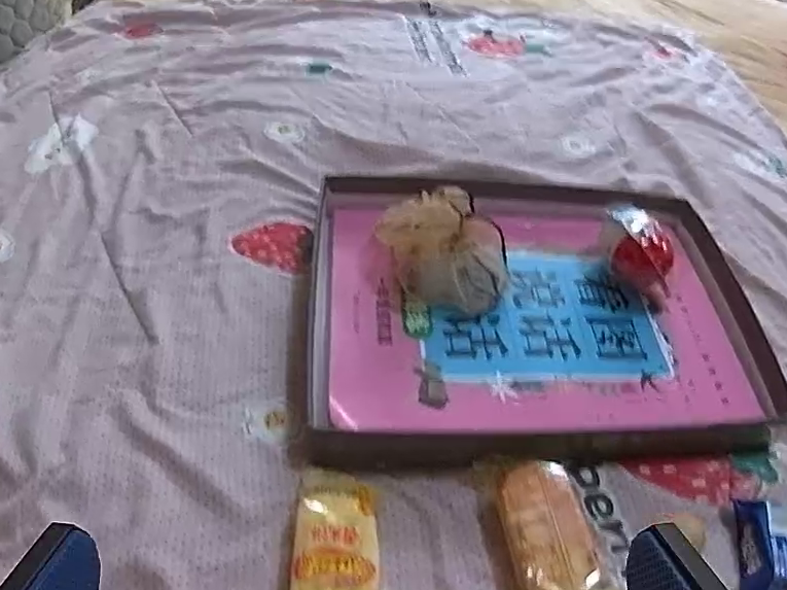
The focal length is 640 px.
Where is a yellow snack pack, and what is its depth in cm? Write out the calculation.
Location: (333, 556)
Edges: (288, 568), (381, 568)
Apparent size = 381 - 288 = 93 px
Real size ≈ 4.2 cm
Depth = focal length × real size / apparent size = 640 × 4.2 / 93 = 28.9 cm
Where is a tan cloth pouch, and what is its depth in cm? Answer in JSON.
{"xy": [451, 255], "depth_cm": 41.3}
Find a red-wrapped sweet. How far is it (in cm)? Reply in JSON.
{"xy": [639, 250], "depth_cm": 40.4}
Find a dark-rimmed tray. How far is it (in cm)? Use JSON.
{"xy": [322, 310], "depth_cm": 39.6}
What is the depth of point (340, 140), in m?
0.54
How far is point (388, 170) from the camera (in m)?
0.52
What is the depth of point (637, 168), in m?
0.54
